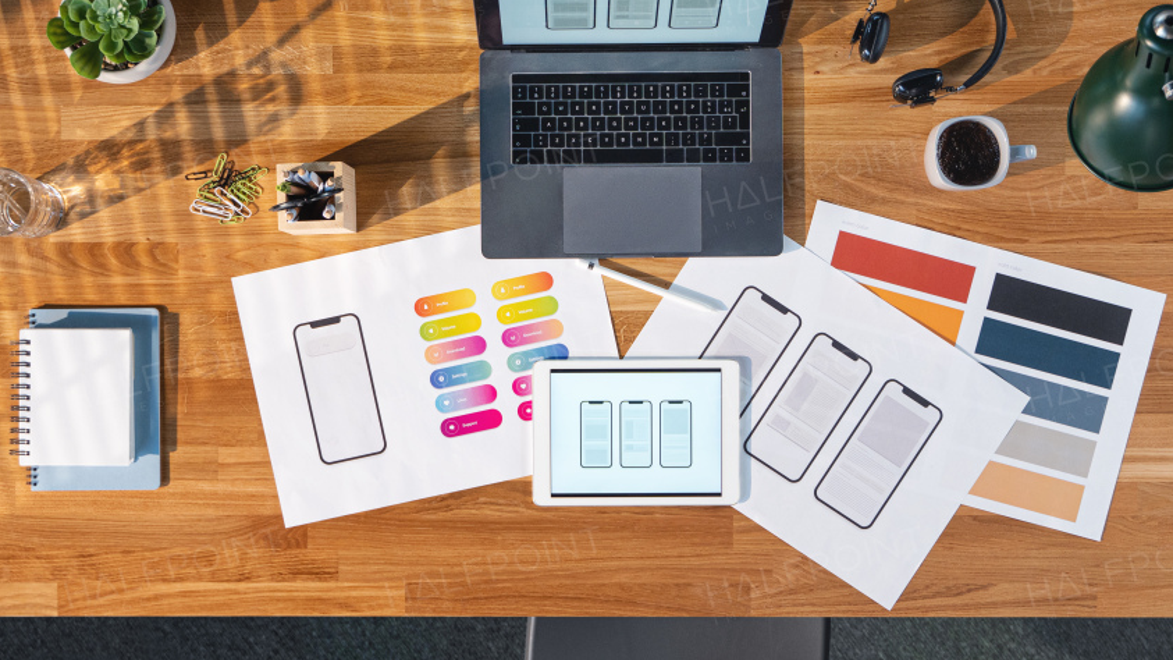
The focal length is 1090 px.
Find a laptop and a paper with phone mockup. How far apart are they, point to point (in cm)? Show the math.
Laptop: pixel (633, 107), depth ~ 122.6 cm
Paper with phone mockup: pixel (841, 410), depth ~ 126.4 cm
Offset in the image plane ~ 42.0 cm
Depth offset = 126.4 - 122.6 = 3.8 cm
Straight-line distance = sqrt(offset in the image plane**2 + depth offset**2) = sqrt(42.0**2 + 3.8**2) = 42.2 cm
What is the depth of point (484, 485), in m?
1.257
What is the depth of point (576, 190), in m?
1.235
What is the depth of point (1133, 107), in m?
0.983
